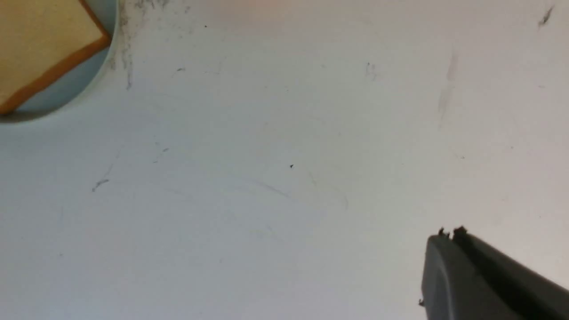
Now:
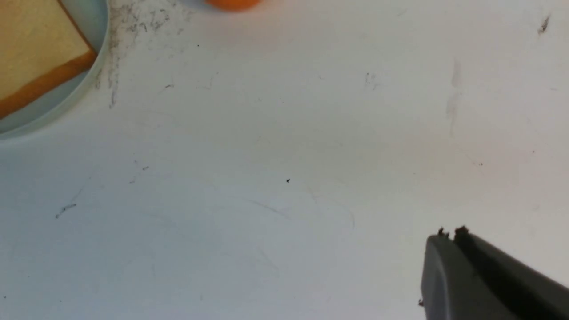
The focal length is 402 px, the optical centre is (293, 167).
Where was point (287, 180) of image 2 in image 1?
[290, 166]
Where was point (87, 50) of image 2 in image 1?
[101, 35]
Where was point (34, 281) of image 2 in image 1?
[79, 245]
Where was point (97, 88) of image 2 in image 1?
[112, 68]
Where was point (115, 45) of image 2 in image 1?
[125, 23]
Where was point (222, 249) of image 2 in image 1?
[233, 224]
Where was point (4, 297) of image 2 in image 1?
[56, 257]
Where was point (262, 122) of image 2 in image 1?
[268, 110]
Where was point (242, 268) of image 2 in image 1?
[251, 240]
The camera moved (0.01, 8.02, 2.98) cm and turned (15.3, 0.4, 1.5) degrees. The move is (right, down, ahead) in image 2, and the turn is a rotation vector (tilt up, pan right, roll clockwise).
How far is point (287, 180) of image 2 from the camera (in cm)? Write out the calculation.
Match in image 1: (290, 166)
Lens distortion: small
Corrected for the turn = (290, 166) rotated by (-15.3, -0.4, -1.5) degrees = (288, 276)
Shift in y = 276 − 180 = 96 px
Pixels from centre = 276 − 167 = 109 px
Depth = (focal length × move down − pixels from centre × move ahead) ÷ shift = (402 × 8.02 − 109 × 2.98) ÷ 96 = (3224.04 − 324.82) ÷ 96 = 2899.22 ÷ 96 = 30.2 cm
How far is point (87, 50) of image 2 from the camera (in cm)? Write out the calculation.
Match in image 1: (101, 35)
Lens distortion: small
Corrected for the turn = (101, 35) rotated by (-15.3, -0.4, -1.5) degrees = (105, 151)
Shift in y = 151 − 50 = 101 px
Pixels from centre = 151 − 167 = -16 px
Depth = (focal length × move down − pixels from centre × move ahead) ÷ shift = (402 × 8.02 − (-16) × 2.98) ÷ 101 = (3224.04 − (-47.68)) ÷ 101 = 3271.72 ÷ 101 = 32.4 cm
